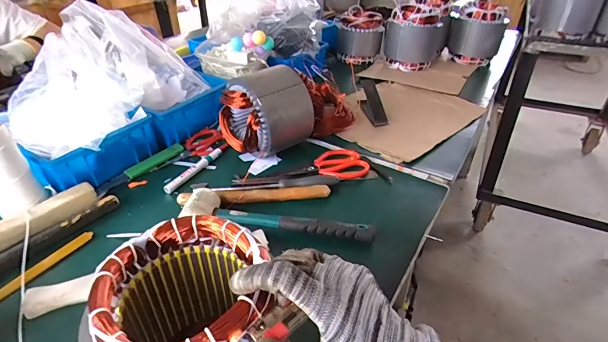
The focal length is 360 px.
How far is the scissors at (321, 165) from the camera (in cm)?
66.0
